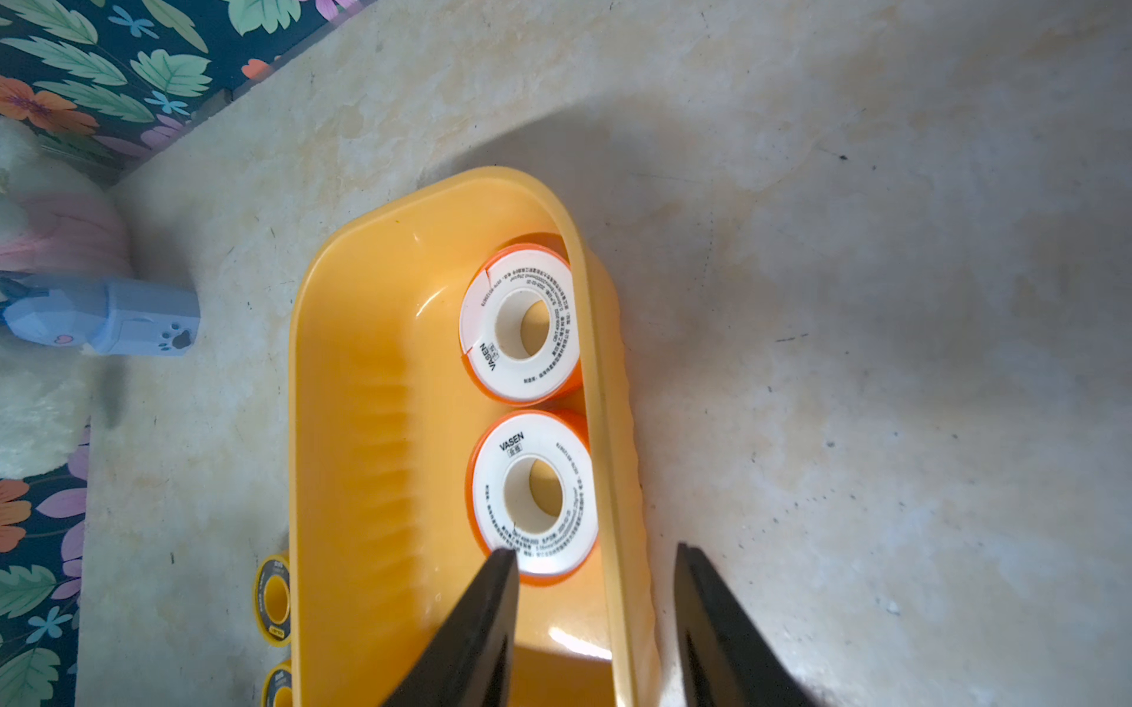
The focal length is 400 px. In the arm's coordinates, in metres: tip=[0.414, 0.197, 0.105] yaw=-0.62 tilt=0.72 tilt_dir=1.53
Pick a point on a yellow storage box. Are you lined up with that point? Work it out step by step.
Yellow storage box: pixel (367, 429)
Spot straight below the gripper: (623, 533)
Error right in the picture ≈ -0.156 m
Error up in the picture ≈ 0.022 m
Picture right, in the arm's axes = (cos(yaw), sin(yaw)) = (cos(-0.62), sin(-0.62)) = (0.814, -0.581)
Picture up, in the arm's axes = (-sin(yaw), cos(yaw)) = (0.581, 0.814)
Move = error right × picture right + error up × picture up = -0.156 × (0.814, -0.581) + 0.022 × (0.581, 0.814) = (-0.114, 0.109) m
New position = tip + move = (0.414, 0.197) + (-0.114, 0.109) = (0.300, 0.306) m
Distance to move = √((-0.114)² + 0.109²) = 0.158 m
Lined up (within 0.02 m)? 0.158 ≥ 0.02, so no
